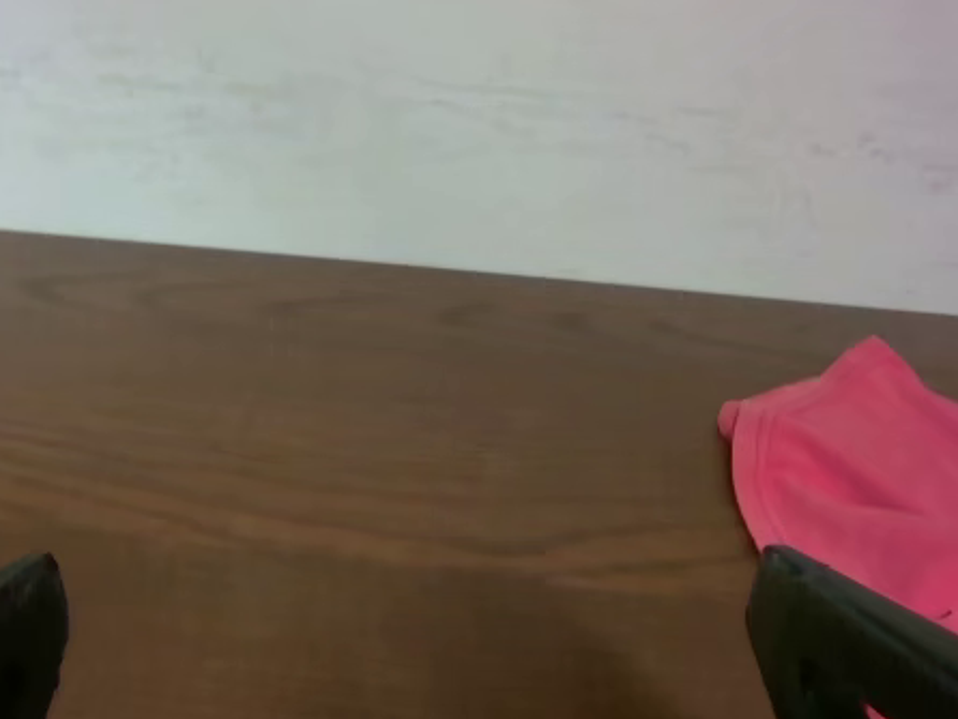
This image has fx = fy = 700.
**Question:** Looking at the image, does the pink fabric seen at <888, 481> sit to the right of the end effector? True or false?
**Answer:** true

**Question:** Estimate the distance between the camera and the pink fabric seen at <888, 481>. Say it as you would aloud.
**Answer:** thirty-five centimetres

